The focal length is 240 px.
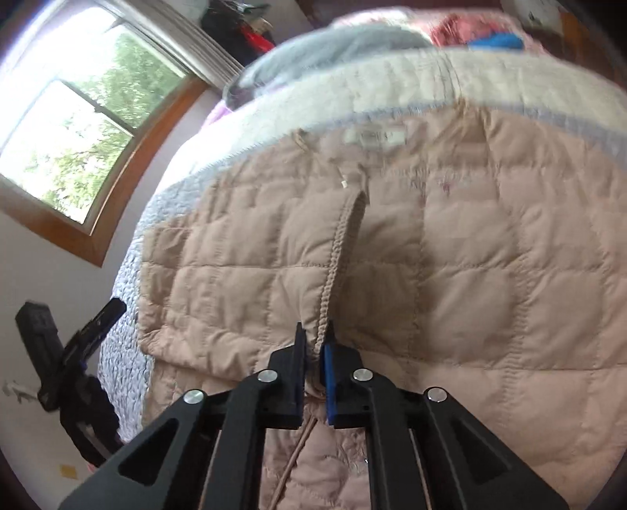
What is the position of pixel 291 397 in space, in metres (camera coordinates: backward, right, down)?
(-0.070, -0.007, 0.043)

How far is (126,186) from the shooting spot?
3.314ft

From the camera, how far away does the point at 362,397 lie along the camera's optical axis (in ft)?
0.229

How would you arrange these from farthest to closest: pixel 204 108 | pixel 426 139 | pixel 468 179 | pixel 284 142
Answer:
pixel 204 108
pixel 284 142
pixel 426 139
pixel 468 179

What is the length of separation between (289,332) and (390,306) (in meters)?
0.062

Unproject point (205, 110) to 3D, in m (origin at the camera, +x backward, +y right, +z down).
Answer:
(-1.299, -0.758, -1.097)

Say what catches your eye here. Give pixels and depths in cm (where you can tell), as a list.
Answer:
- jacket (336, 270): 11.9 cm
- window (66, 130)

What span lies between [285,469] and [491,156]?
0.873 feet

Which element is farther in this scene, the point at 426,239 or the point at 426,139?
the point at 426,139

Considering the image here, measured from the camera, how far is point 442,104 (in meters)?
0.172

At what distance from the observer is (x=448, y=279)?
0.125m

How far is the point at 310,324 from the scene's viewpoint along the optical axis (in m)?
0.115

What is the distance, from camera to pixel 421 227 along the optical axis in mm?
145

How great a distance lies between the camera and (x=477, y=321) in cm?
10.6

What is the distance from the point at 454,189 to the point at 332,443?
18.0 centimetres

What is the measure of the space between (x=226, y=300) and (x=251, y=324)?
0.033 meters

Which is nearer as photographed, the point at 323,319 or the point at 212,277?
the point at 323,319

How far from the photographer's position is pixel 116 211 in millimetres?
981
